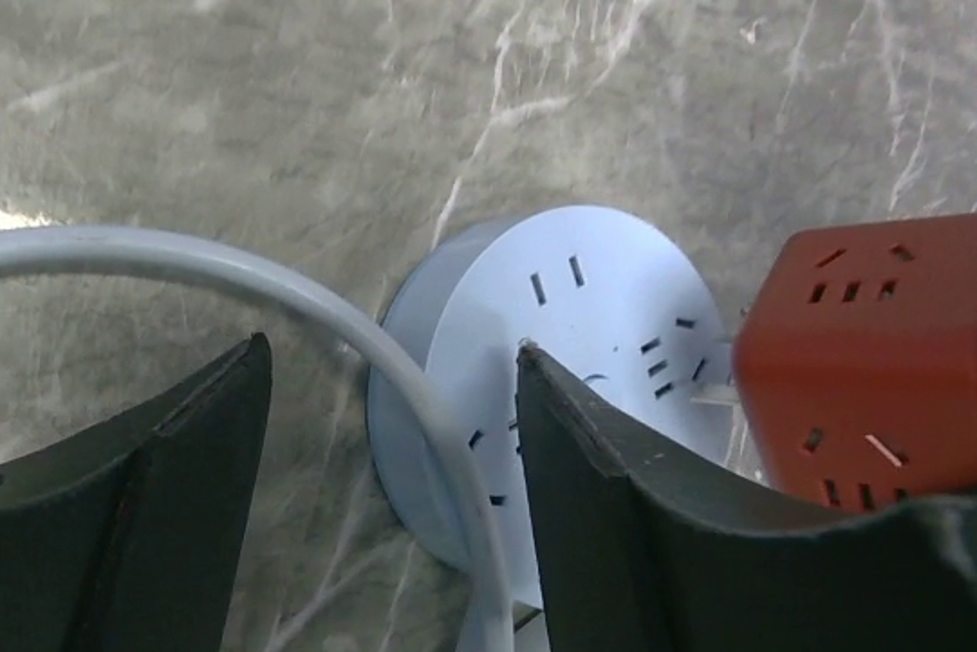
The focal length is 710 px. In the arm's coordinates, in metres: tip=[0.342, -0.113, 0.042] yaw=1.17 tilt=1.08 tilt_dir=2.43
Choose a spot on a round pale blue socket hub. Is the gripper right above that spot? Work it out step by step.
Round pale blue socket hub: at (586, 280)
Where the gripper would land: (379, 359)
Gap right in the image ~ 0.054 m
Gap up in the image ~ 0.019 m
Image right, in the arm's axes = (cos(yaw), sin(yaw)) = (cos(1.17), sin(1.17)) = (0.390, 0.921)
Image up, in the arm's axes = (-sin(yaw), cos(yaw)) = (-0.921, 0.390)
Move = gap right * image right + gap up * image up = 0.054 * (0.390, 0.921) + 0.019 * (-0.921, 0.390) = (0.004, 0.057) m
New position = tip + move = (0.342, -0.113) + (0.004, 0.057) = (0.346, -0.056) m
Distance to move = sqrt(0.004**2 + 0.057**2) = 0.057 m
Lined up (within 0.02 m)? 0.057 >= 0.02, so no
